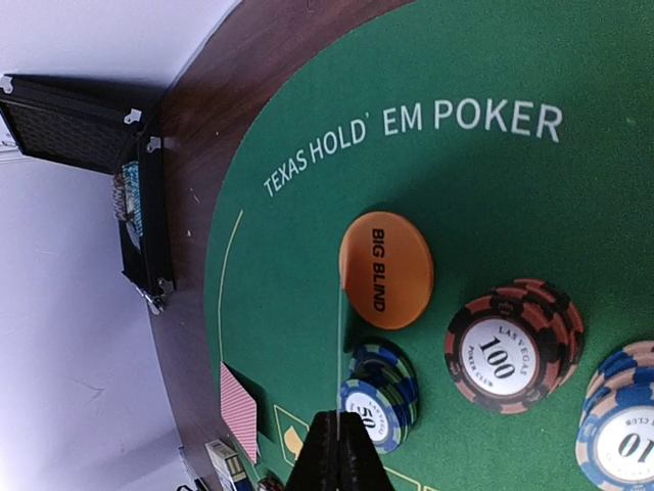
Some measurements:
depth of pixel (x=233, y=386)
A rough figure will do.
278 mm
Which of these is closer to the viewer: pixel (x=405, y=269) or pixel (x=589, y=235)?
pixel (x=589, y=235)
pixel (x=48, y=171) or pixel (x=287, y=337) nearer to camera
pixel (x=287, y=337)
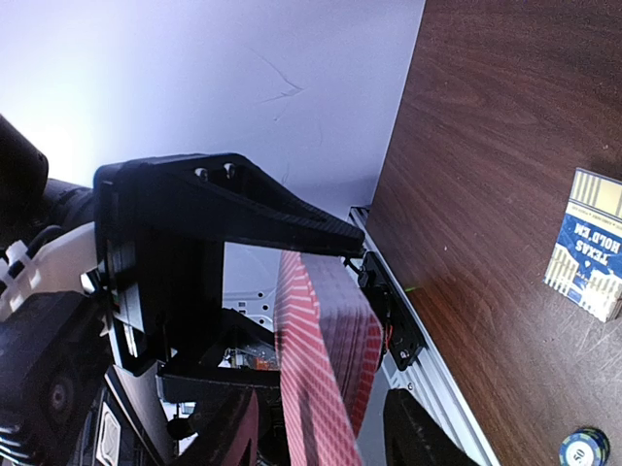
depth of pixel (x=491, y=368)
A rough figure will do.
274 mm
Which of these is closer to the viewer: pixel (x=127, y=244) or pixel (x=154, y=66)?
pixel (x=127, y=244)
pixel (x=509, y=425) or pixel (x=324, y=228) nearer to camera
pixel (x=324, y=228)
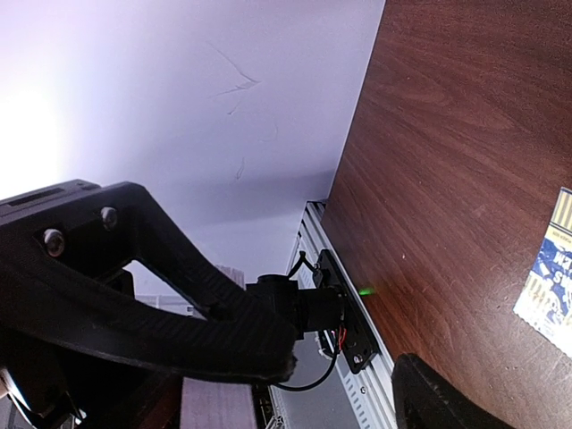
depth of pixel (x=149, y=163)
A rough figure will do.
469 mm
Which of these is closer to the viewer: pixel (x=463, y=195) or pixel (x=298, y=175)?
pixel (x=463, y=195)
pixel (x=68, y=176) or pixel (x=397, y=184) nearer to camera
pixel (x=397, y=184)
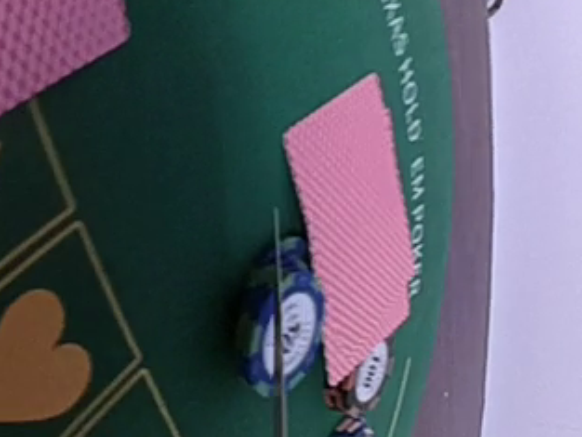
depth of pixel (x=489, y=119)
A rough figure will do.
392 mm
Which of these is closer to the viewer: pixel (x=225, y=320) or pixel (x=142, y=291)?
pixel (x=142, y=291)
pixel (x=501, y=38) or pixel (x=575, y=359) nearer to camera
pixel (x=501, y=38)
